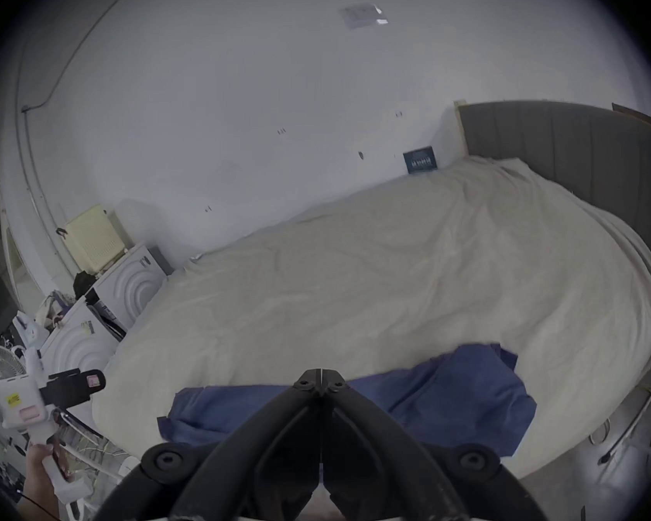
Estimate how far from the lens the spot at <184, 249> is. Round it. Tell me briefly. The depth of the spot at <184, 249> is 56 in.
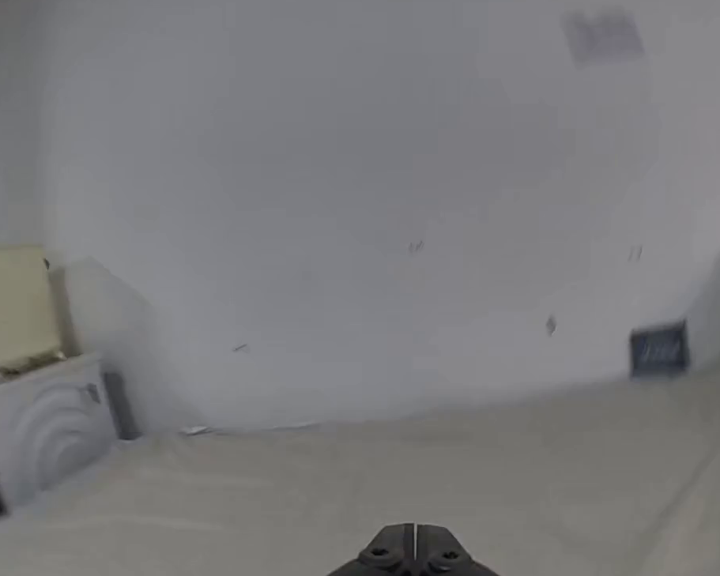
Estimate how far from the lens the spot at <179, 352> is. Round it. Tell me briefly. The depth of the spot at <179, 352> is 62 in.
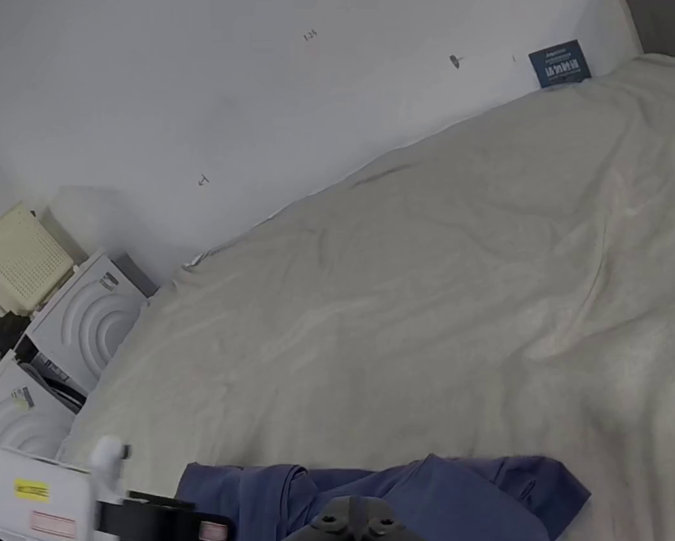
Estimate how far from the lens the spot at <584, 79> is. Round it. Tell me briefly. The depth of the spot at <584, 79> is 35 in.
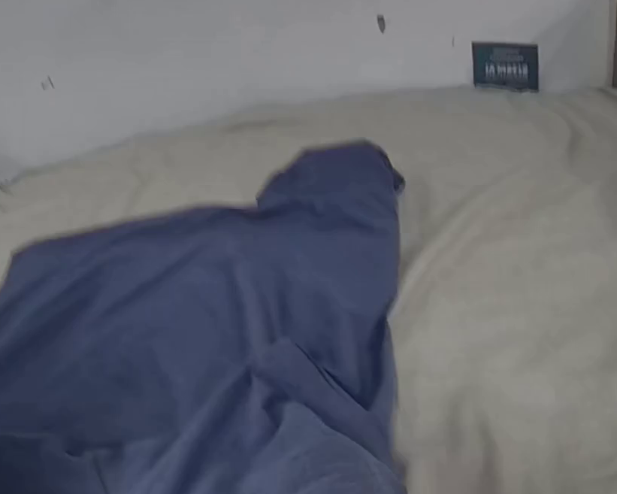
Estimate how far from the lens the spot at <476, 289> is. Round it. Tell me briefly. The depth of the spot at <476, 289> is 14 in.
